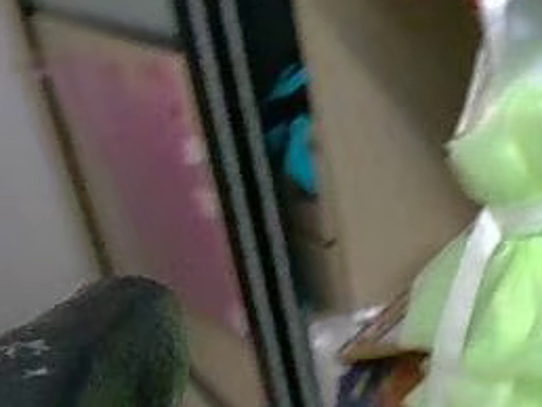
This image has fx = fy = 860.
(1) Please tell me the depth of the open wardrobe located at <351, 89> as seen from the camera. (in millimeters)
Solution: 972 mm
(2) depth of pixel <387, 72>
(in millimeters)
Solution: 972 mm
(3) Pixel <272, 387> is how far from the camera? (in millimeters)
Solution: 1067 mm
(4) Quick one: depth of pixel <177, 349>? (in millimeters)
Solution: 100 mm
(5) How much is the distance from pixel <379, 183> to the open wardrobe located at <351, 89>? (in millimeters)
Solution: 115 mm
